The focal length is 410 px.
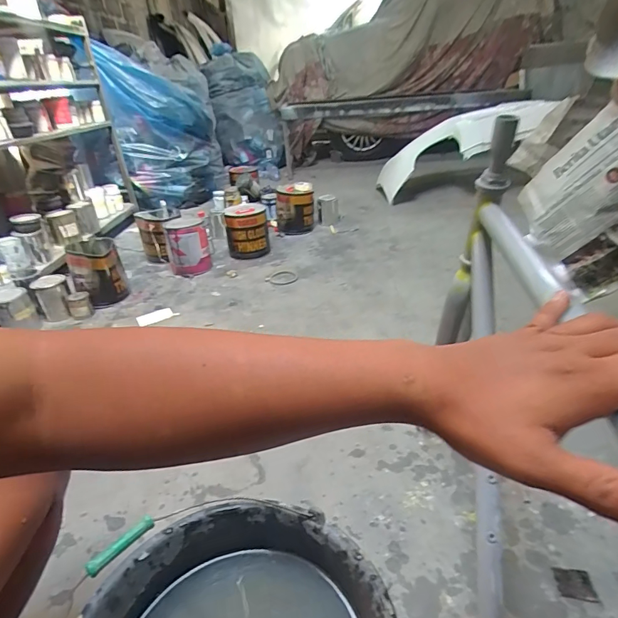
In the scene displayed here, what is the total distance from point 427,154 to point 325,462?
1.95 metres

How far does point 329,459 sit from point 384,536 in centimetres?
18.6

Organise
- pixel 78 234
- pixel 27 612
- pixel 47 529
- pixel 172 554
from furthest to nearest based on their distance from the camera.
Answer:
1. pixel 78 234
2. pixel 27 612
3. pixel 172 554
4. pixel 47 529

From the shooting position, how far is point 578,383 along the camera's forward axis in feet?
0.73

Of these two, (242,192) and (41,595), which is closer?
(41,595)

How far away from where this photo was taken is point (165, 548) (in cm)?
47.5

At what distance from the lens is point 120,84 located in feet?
7.37

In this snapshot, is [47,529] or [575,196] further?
[575,196]

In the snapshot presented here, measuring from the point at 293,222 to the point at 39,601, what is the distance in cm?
164.3

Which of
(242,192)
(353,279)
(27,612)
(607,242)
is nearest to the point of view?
(27,612)

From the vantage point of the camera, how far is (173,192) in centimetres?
243.9

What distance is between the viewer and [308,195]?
1899 millimetres

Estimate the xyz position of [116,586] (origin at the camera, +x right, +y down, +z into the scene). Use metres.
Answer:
(-0.205, 0.296, 0.437)

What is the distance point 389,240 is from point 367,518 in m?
1.24

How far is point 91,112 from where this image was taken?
2093mm

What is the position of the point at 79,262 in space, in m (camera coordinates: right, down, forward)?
(-0.795, -0.162, 1.422)

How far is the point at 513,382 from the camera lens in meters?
0.23

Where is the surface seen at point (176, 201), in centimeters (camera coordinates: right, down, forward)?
(-80.2, -65.1, 248.2)

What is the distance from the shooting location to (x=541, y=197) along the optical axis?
794mm

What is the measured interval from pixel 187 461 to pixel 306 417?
83 millimetres

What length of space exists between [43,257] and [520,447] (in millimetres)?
1856

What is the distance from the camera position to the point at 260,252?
175.8 cm

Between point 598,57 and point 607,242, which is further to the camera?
point 607,242
